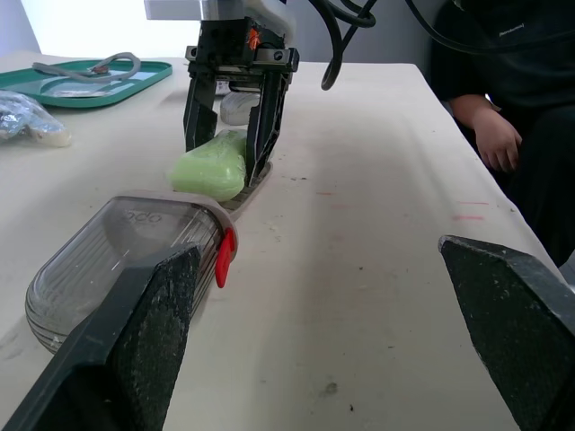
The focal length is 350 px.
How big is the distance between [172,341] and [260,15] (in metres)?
0.216

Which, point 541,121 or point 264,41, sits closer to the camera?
point 264,41

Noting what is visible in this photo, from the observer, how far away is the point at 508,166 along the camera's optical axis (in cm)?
80.3

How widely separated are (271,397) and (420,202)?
16.3 cm

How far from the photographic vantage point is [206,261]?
16.3 centimetres

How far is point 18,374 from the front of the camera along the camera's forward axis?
0.148 m

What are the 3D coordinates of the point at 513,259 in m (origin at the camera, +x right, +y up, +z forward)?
(0.048, -0.009, 0.074)

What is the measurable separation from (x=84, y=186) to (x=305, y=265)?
19.9 centimetres

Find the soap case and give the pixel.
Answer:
(239,199)

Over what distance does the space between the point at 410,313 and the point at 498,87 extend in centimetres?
93.2

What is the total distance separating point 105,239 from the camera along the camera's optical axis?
16.5cm

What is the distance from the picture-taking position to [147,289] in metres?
0.069

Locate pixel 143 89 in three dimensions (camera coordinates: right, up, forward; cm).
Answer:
(-20.4, 17.8, 48.8)

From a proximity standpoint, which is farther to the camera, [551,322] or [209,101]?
[209,101]

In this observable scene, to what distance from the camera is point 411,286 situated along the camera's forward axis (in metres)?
0.176

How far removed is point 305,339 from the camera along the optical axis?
0.506 ft

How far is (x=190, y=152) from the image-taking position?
0.711 feet

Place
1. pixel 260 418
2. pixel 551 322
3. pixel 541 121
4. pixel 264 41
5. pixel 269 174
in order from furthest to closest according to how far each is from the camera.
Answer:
pixel 541 121
pixel 269 174
pixel 264 41
pixel 260 418
pixel 551 322
